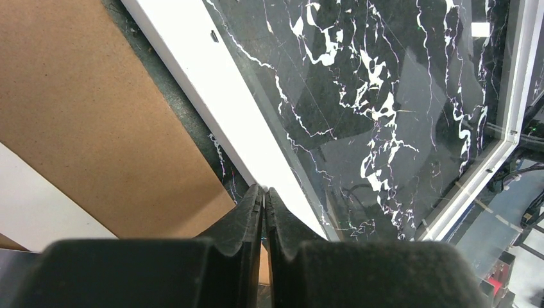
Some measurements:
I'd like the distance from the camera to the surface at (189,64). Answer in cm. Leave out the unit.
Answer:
10.6
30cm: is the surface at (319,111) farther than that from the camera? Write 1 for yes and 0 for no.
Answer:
0
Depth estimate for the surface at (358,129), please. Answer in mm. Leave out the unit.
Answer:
216
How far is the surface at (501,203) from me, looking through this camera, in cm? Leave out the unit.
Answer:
54.8
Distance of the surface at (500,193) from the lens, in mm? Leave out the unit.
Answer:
518
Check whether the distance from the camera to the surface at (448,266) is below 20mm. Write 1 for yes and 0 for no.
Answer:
0
